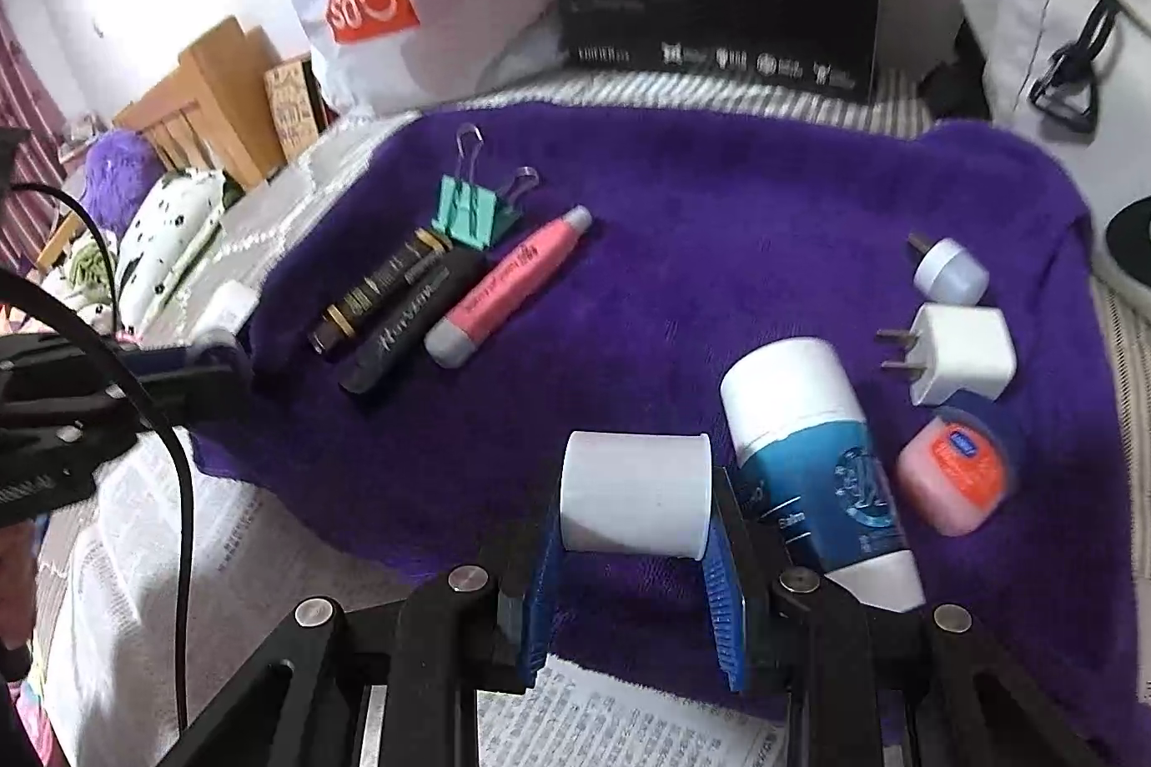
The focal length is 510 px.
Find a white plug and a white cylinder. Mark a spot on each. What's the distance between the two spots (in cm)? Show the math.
White plug: at (955, 346), depth ≈ 13.3 cm
White cylinder: at (630, 493), depth ≈ 10.3 cm
Difference across the image ≈ 10.1 cm
Depth difference = 13.3 − 10.3 = 3.0 cm
Straight-line distance = √(difference across the image² + depth difference²) = √(10.1² + 3.0²) = 10.5 cm
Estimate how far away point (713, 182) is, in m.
0.219
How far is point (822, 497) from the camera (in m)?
0.107
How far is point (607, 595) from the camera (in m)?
0.133
